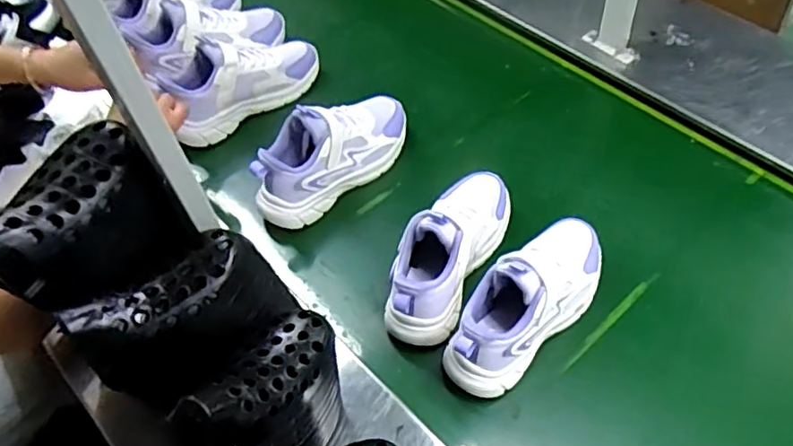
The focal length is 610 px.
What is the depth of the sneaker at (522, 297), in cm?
66.5
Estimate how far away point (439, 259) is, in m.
0.664
